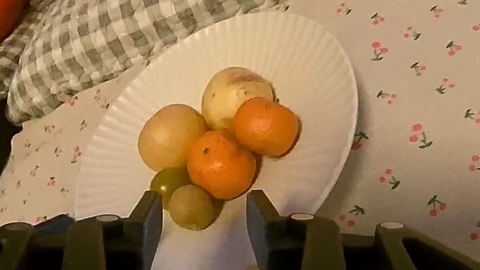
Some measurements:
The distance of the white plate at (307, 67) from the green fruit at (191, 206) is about 11.2 centimeters.
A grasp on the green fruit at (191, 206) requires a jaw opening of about 2.7 centimeters.
